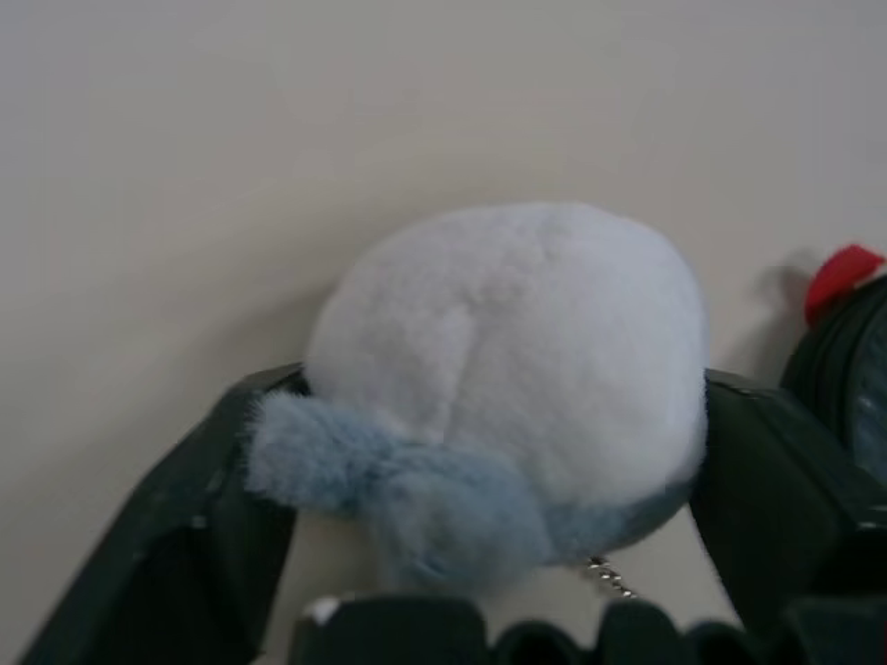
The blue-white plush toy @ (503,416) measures 6 cm across.
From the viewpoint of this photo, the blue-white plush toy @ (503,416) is 7 cm away.
